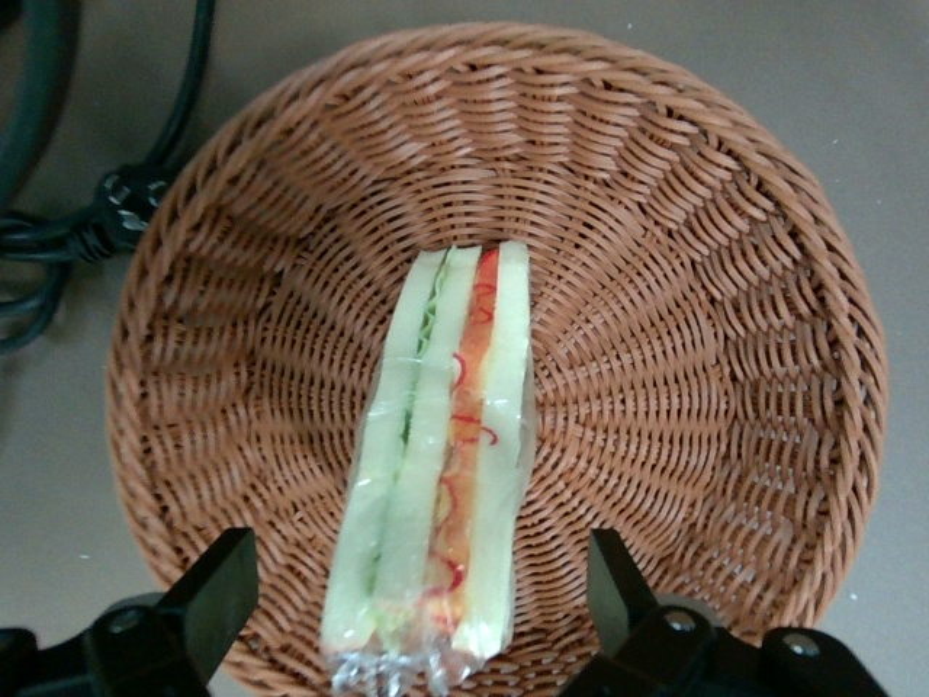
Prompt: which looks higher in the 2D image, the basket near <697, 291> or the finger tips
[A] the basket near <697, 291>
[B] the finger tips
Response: [A] the basket near <697, 291>

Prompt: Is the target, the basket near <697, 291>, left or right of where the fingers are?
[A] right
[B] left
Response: [A] right

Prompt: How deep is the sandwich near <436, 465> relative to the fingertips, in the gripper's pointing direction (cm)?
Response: 0.8 centimetres.

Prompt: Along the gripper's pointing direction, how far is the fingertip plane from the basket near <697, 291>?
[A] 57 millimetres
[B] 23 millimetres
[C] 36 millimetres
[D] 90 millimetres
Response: [D] 90 millimetres

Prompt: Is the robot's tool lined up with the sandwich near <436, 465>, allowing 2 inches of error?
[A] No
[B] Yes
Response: [B] Yes

